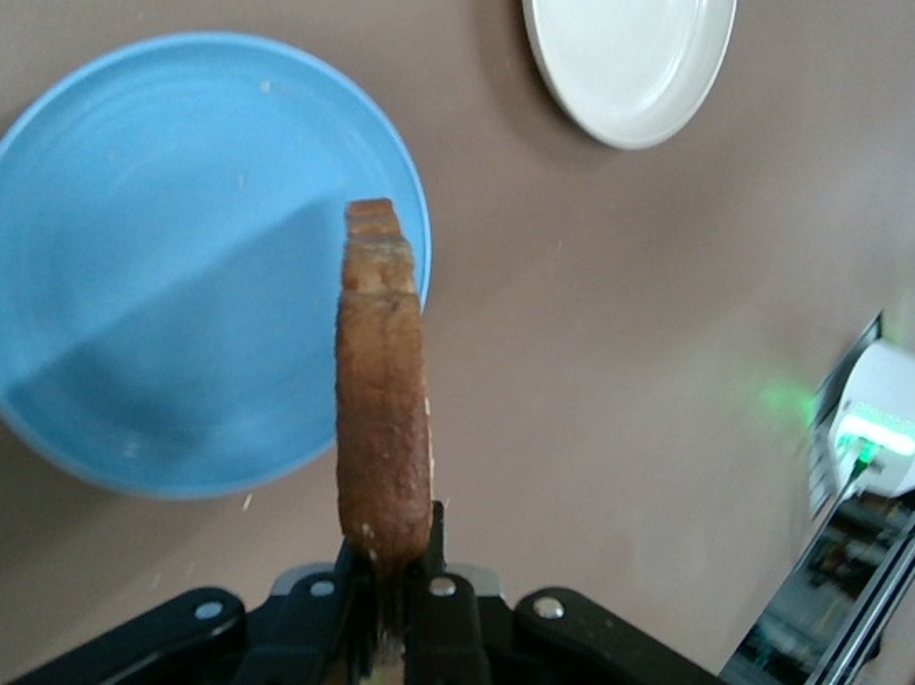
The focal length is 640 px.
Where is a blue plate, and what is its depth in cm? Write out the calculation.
Position in the image: (153, 255)
Endpoints: (55, 464), (317, 60)
Apparent span = sqrt((317 - 55)^2 + (464 - 60)^2) = 482 px
Actual span ≈ 19.6 cm
Depth = focal length * actual span / apparent span = 640 * 19.6 / 482 = 26.0 cm
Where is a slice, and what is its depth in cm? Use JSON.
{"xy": [384, 388], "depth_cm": 12.0}
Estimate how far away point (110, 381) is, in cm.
26.6
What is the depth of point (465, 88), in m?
0.357
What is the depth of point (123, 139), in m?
0.252
